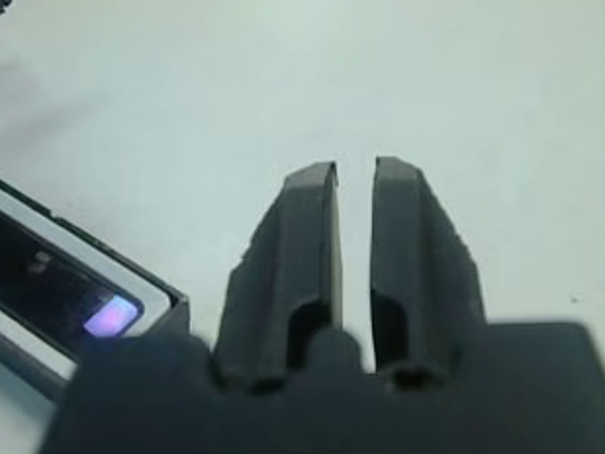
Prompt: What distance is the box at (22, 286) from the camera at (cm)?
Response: approximately 21.8 cm

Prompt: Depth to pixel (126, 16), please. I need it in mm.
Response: approximately 399 mm

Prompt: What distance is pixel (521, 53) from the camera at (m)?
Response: approximately 0.428 m

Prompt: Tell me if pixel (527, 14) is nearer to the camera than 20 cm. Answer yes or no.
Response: no

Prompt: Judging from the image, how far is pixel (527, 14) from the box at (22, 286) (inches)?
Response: approximately 17.5 in

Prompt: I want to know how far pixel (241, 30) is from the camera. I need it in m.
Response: approximately 0.404 m

